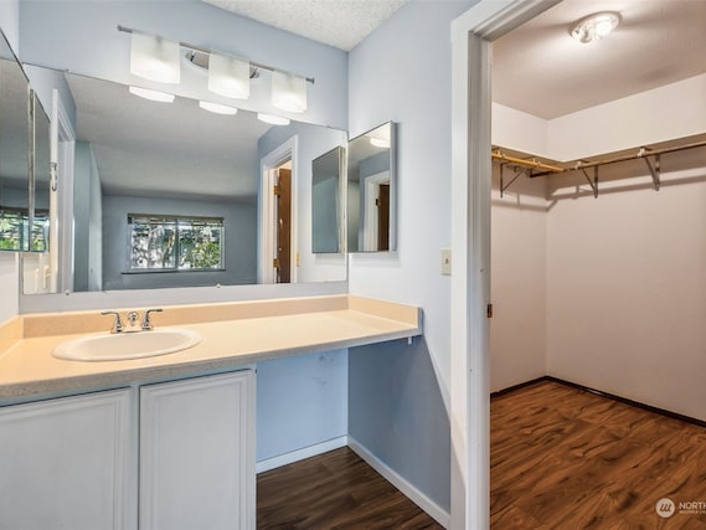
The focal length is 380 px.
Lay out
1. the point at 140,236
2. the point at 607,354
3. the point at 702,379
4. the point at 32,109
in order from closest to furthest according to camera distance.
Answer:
the point at 32,109 < the point at 140,236 < the point at 702,379 < the point at 607,354

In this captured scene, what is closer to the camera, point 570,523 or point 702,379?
point 570,523

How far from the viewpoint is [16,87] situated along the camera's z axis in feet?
4.20

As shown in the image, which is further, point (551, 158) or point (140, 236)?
point (551, 158)

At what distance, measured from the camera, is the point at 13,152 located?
1.25 metres

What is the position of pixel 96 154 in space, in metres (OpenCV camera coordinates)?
(-1.10, -0.47, 1.64)

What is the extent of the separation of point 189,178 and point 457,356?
147 centimetres

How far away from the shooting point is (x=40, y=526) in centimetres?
107

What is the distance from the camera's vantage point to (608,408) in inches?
112

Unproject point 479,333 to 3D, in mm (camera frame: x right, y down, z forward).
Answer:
(490, 265, 1487)

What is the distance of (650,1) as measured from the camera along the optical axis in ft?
5.56

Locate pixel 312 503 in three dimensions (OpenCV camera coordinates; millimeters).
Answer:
(-190, 1105, 1776)

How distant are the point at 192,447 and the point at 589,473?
2.00 meters

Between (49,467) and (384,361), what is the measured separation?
4.51 ft

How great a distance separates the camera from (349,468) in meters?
2.05

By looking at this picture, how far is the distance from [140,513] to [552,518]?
1.66 meters

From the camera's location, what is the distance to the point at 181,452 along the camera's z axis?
1247 millimetres

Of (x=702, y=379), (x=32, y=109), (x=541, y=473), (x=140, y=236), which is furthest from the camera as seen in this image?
(x=702, y=379)

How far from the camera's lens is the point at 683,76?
249 centimetres

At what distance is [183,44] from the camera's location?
1734 mm

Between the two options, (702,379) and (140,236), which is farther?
(702,379)

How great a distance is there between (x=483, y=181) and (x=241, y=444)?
4.29 ft

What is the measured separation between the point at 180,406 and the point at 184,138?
1.24m
